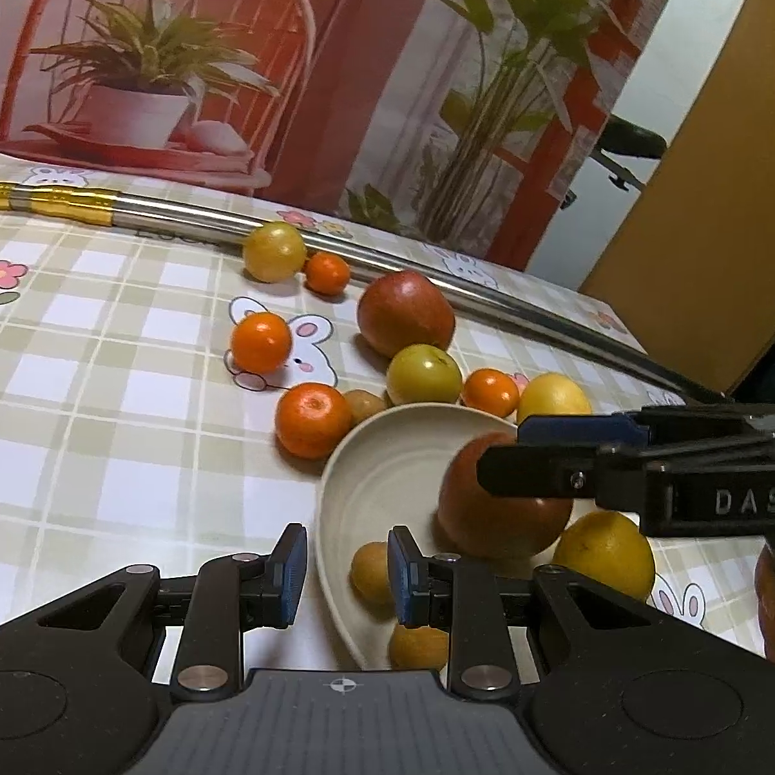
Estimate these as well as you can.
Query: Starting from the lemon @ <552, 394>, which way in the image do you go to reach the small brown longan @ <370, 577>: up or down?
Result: down
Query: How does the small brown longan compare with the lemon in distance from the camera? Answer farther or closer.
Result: closer
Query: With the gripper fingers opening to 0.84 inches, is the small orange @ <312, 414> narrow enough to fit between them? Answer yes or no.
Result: no
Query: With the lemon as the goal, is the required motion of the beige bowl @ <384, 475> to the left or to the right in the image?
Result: right
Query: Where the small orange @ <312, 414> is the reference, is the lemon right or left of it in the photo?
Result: right
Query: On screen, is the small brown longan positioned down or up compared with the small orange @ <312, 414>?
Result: down
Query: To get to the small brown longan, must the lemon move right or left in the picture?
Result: left
